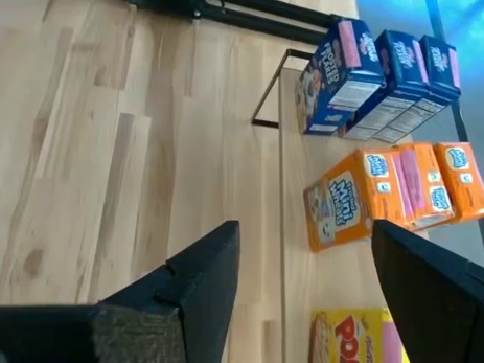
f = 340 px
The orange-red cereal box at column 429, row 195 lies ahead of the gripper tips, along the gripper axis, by 17.4 cm.
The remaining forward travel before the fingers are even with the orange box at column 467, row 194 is 18.6 cm.
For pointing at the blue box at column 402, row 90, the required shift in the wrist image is up.
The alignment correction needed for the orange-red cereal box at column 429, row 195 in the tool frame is 12.1 cm right and 6.4 cm down.
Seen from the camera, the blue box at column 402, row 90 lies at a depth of 34.3 cm.
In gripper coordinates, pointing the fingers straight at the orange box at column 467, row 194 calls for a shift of 16.2 cm right and 6.8 cm down.
